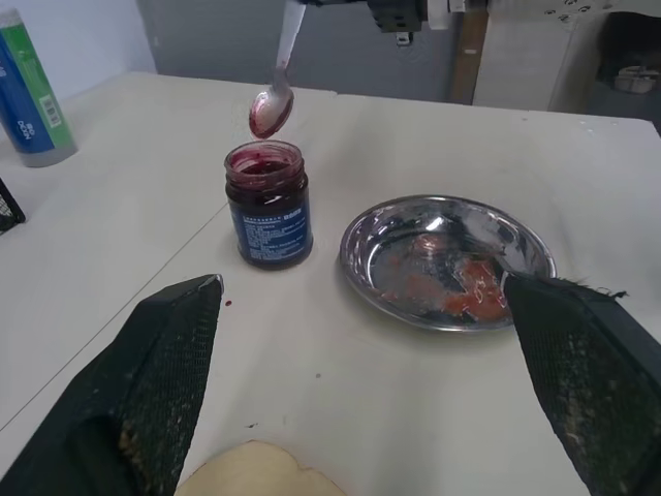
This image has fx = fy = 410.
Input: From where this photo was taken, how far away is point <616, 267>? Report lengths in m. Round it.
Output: 0.30 metres.
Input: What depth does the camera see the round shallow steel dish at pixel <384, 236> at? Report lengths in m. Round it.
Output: 0.32 metres.
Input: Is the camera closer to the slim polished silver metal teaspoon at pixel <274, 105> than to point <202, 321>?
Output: No.
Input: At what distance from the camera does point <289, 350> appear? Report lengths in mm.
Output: 248 millimetres.
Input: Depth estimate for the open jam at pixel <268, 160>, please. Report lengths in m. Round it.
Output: 0.29 metres.
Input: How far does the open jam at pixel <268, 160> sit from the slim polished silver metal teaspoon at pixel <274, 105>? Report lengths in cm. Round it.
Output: 5 centimetres.
